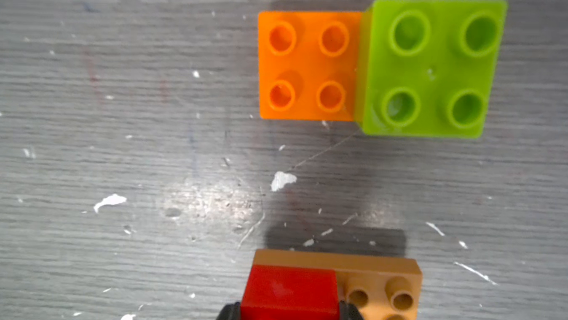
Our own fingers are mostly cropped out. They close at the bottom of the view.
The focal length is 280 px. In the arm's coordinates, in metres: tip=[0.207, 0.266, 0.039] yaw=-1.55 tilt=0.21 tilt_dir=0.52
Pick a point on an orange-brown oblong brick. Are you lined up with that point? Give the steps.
Orange-brown oblong brick: pixel (387, 296)
Going straight down, the gripper lands at: (300, 316)
Gap right in the picture ≈ 0.031 m
Gap up in the picture ≈ 0.001 m
Picture right, in the arm's axes = (cos(yaw), sin(yaw)) = (cos(-1.55), sin(-1.55)) = (0.021, -1.000)
Picture up, in the arm's axes = (-sin(yaw), cos(yaw)) = (1.000, 0.021)
Move = gap right × picture right + gap up × picture up = 0.031 × (0.021, -1.000) + 0.001 × (1.000, 0.021) = (0.002, -0.031) m
New position = tip + move = (0.207, 0.266) + (0.002, -0.031) = (0.209, 0.235) m
Distance to move = √(0.002² + (-0.031)²) = 0.031 m
Lined up (within 0.02 m)? 0.031 ≥ 0.02, so no
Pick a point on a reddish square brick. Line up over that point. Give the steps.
Reddish square brick: pixel (288, 288)
Going straight down, the gripper lands at: (300, 316)
Gap right in the picture ≈ -0.004 m
Gap up in the picture ≈ 0.009 m
Picture right, in the arm's axes = (cos(yaw), sin(yaw)) = (cos(-1.55), sin(-1.55)) = (0.021, -1.000)
Picture up, in the arm's axes = (-sin(yaw), cos(yaw)) = (1.000, 0.021)
Move = gap right × picture right + gap up × picture up = -0.004 × (0.021, -1.000) + 0.009 × (1.000, 0.021) = (0.009, 0.004) m
New position = tip + move = (0.207, 0.266) + (0.009, 0.004) = (0.216, 0.270) m
Distance to move = √(0.009² + 0.004²) = 0.010 m
Already lined up (within 0.02 m)? 0.010 < 0.02, so yes
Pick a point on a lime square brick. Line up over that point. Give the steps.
Lime square brick: pixel (432, 66)
Going straight down, the gripper lands at: (300, 316)
Gap right in the picture ≈ 0.033 m
Gap up in the picture ≈ 0.075 m
Picture right, in the arm's axes = (cos(yaw), sin(yaw)) = (cos(-1.55), sin(-1.55)) = (0.021, -1.000)
Picture up, in the arm's axes = (-sin(yaw), cos(yaw)) = (1.000, 0.021)
Move = gap right × picture right + gap up × picture up = 0.033 × (0.021, -1.000) + 0.075 × (1.000, 0.021) = (0.076, -0.031) m
New position = tip + move = (0.207, 0.266) + (0.076, -0.031) = (0.283, 0.235) m
Distance to move = √(0.076² + (-0.031)²) = 0.082 m
Already lined up (within 0.02 m)? 0.082 ≥ 0.02, so no
